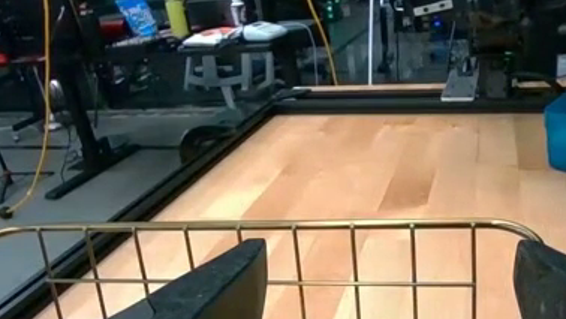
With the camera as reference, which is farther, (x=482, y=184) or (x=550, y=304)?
(x=482, y=184)

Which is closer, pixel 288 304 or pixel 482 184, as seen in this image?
pixel 288 304

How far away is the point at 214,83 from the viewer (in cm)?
298.0

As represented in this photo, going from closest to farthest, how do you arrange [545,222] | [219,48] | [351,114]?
[545,222], [351,114], [219,48]

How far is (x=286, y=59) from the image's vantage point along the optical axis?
2446mm

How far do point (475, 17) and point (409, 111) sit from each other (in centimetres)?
26.7

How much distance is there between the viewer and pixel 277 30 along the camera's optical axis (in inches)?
83.98

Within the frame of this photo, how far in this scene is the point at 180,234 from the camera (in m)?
0.509

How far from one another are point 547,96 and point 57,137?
321.8cm

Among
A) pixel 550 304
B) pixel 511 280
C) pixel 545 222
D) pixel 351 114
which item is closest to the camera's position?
pixel 550 304

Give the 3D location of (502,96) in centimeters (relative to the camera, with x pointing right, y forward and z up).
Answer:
(33.6, 70.7, 9.7)

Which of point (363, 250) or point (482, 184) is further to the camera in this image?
point (482, 184)

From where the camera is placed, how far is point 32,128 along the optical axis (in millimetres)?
3591

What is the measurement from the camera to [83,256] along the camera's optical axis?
1.540 ft

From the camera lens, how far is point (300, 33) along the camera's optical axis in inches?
94.54

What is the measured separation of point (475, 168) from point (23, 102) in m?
3.564

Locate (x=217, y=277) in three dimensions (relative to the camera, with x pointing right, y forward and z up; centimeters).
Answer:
(-1.1, 8.4, -2.0)

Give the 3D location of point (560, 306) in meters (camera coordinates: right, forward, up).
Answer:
(0.049, 0.079, -0.026)

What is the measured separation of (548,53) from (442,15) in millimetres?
555

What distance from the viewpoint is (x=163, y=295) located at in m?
0.078

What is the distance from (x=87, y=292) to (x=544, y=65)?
0.960m

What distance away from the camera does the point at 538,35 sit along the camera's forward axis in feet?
3.155

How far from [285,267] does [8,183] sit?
9.177 ft
